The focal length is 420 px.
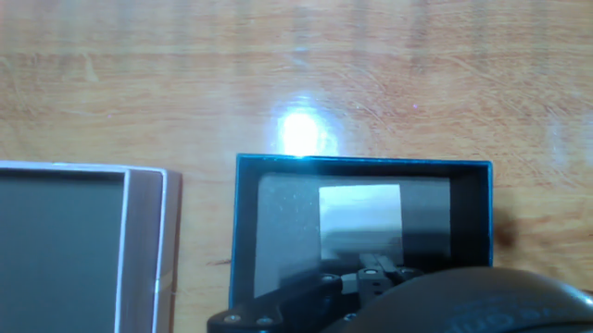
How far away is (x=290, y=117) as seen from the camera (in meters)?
0.32

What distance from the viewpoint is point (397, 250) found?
0.26 m

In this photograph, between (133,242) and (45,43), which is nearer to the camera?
(133,242)

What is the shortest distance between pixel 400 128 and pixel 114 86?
22.2cm

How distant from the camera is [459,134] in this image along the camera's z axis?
31.4 centimetres

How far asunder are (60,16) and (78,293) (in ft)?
0.70

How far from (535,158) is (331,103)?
0.16 metres

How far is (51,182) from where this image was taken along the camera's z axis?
313mm

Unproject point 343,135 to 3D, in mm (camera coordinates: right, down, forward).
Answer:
(31, -25, 317)

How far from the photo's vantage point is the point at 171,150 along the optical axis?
0.32 metres

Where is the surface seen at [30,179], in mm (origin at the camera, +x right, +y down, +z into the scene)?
(-204, 9, 314)

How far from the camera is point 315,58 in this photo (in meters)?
0.32

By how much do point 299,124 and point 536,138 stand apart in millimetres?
176

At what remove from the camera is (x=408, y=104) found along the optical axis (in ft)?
1.04

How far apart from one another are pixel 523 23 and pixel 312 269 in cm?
24.3

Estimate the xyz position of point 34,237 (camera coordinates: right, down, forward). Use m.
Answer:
(-0.199, 0.051, 0.313)

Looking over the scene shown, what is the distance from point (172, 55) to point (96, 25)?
6.5 centimetres

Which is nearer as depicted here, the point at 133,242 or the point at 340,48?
the point at 133,242

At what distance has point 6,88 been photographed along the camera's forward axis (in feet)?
1.07

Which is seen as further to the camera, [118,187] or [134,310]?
[118,187]

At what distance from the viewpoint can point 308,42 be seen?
12.68 inches
